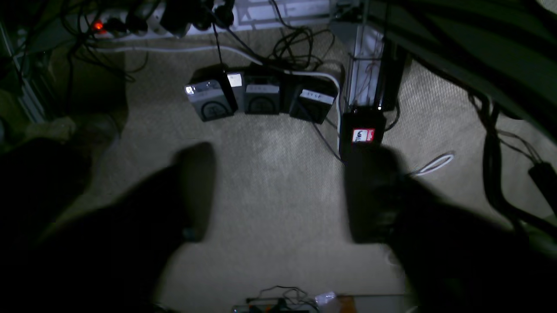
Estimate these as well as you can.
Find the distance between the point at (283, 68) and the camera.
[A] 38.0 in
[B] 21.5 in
[B] 21.5 in
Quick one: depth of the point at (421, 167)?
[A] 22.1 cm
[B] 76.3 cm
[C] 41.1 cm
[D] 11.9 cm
[B] 76.3 cm
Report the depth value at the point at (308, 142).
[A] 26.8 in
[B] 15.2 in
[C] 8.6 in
[A] 26.8 in
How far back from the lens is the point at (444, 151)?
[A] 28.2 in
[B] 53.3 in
[A] 28.2 in
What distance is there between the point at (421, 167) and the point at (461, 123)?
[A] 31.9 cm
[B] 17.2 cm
[B] 17.2 cm
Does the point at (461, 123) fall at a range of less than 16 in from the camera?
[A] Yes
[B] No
[B] No
